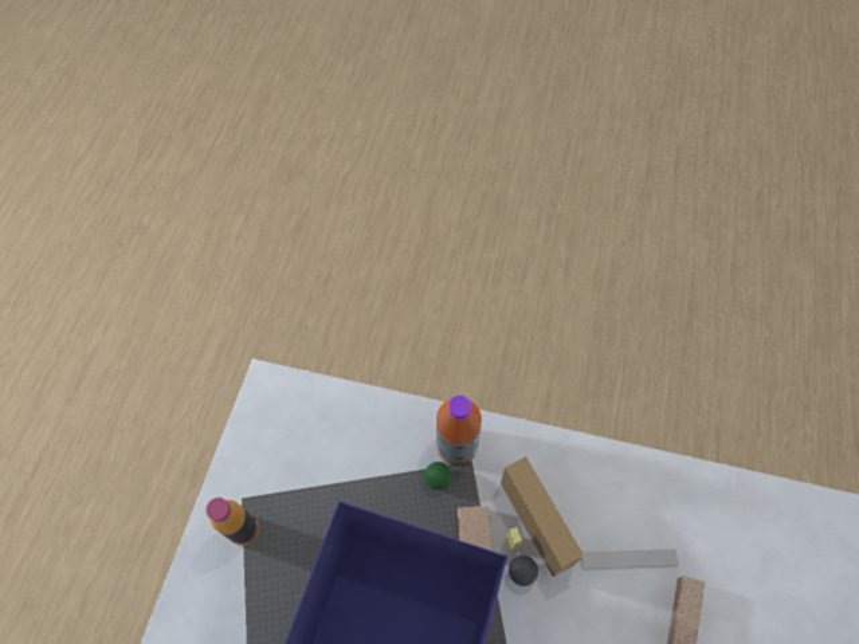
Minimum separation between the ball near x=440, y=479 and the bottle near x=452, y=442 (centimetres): 0.8
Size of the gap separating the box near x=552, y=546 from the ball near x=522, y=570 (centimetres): 1.5
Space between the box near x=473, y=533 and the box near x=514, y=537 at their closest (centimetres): 2.4
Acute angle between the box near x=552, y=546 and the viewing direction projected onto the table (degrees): 25
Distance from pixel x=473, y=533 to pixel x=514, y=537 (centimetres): 6.8
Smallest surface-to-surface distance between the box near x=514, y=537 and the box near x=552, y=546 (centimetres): 2.1
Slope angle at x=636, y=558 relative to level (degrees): 1
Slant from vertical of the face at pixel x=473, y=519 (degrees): 90
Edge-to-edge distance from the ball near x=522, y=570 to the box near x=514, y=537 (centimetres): 1.2
